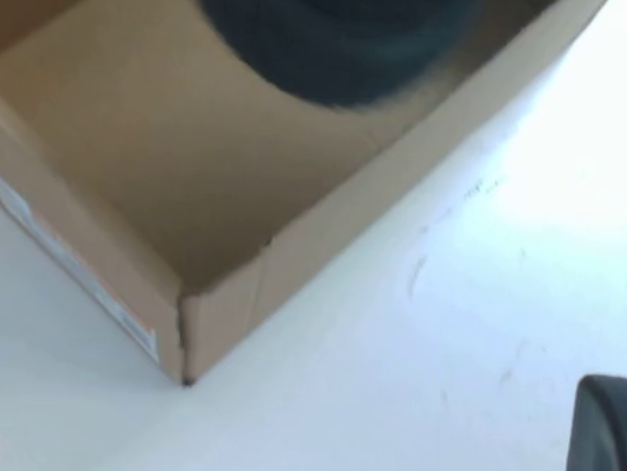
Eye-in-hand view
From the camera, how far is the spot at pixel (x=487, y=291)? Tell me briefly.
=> In camera coordinates, the spot at pixel (x=487, y=291) has a depth of 17.6in.
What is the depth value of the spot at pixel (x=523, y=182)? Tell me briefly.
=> Relative to the camera, the spot at pixel (x=523, y=182) sits at a depth of 18.8in.
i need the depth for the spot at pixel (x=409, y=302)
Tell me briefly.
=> The spot at pixel (x=409, y=302) sits 17.2in from the camera.
